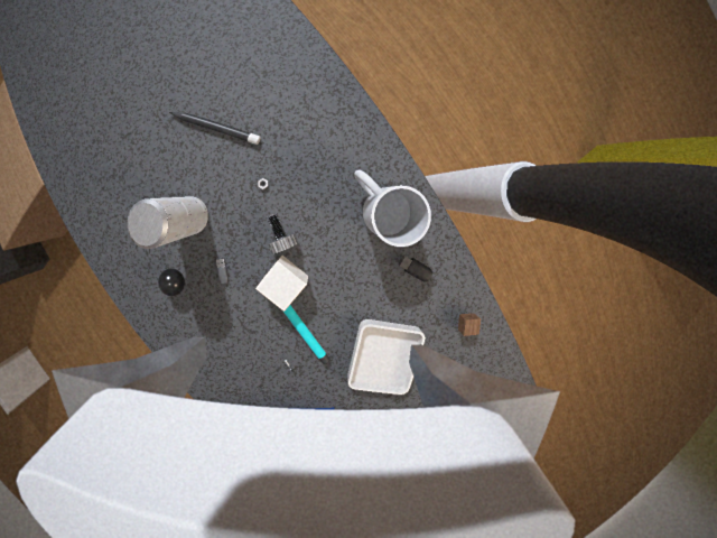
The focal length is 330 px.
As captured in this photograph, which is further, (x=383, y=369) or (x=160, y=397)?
(x=383, y=369)

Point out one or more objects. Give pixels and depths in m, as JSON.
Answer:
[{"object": "marker", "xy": [306, 335], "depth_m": 0.463}, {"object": "can", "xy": [165, 220], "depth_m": 0.297}, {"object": "mug", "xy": [394, 212], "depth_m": 0.447}, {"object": "plug", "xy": [416, 268], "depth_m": 0.455}, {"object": "bolt", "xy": [280, 237], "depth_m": 0.417}, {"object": "tray", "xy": [383, 356], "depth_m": 0.494}]

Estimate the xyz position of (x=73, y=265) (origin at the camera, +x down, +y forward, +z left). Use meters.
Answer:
(-0.020, 1.240, 1.428)

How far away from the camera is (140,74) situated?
365 millimetres

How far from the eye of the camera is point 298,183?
1.409 ft

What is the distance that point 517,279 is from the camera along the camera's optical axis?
1473 millimetres

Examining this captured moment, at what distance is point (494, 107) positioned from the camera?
128.5cm

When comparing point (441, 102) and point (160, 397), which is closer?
point (160, 397)

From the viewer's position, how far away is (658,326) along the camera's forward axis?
1.693m

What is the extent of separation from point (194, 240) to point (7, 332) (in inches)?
88.03

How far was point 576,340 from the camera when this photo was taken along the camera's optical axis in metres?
1.601

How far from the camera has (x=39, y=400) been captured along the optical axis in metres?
1.375

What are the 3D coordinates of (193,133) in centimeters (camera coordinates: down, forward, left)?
(-18.9, 39.8, 22.9)

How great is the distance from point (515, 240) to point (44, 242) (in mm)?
2392

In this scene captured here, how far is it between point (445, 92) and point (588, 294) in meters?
1.302

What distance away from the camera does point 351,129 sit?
0.420 meters

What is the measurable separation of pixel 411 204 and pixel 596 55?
1871mm

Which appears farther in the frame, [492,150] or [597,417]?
[597,417]
